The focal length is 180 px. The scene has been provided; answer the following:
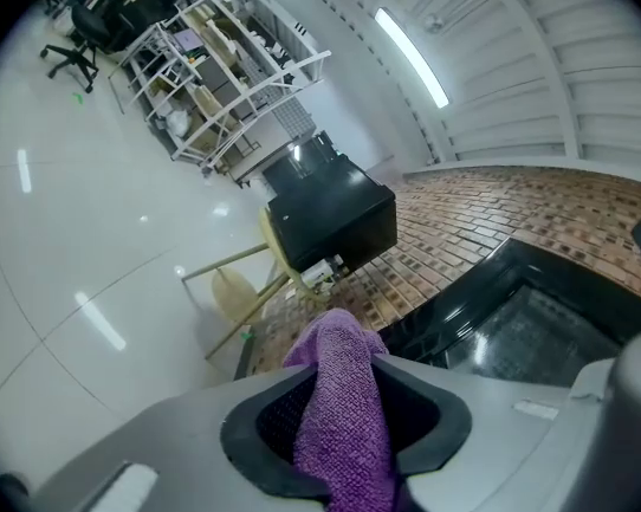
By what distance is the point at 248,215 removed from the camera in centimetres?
284.0

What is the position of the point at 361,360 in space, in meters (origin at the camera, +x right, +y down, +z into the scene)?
(0.022, 0.057, 0.087)

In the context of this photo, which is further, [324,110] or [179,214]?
[324,110]

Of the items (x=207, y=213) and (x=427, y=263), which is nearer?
(x=427, y=263)

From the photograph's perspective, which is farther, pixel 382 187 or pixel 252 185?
pixel 252 185

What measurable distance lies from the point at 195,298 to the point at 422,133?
3354 mm

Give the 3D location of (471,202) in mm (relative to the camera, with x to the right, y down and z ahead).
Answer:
(952, -357, 894)

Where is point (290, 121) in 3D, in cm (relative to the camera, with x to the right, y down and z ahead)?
(-58.0, -243.2, 281.0)

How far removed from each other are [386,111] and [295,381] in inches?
122.07

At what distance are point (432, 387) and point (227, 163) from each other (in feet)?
11.840

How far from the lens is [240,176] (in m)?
3.076

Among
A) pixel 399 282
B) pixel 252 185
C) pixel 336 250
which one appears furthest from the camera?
pixel 252 185

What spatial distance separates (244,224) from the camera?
2463 mm

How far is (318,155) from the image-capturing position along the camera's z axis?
3.311 meters

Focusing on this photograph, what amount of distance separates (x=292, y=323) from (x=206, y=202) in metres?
1.699

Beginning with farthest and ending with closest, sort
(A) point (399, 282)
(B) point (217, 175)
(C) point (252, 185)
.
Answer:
1. (C) point (252, 185)
2. (B) point (217, 175)
3. (A) point (399, 282)

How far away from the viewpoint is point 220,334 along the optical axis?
101.3 centimetres

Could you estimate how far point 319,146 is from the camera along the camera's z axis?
316.4 centimetres

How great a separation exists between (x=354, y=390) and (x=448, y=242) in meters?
0.939

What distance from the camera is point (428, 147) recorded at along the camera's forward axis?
7.295 ft

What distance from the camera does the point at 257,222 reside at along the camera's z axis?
9.792ft

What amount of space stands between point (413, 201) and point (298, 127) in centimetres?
264.6

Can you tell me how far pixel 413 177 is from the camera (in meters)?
2.094
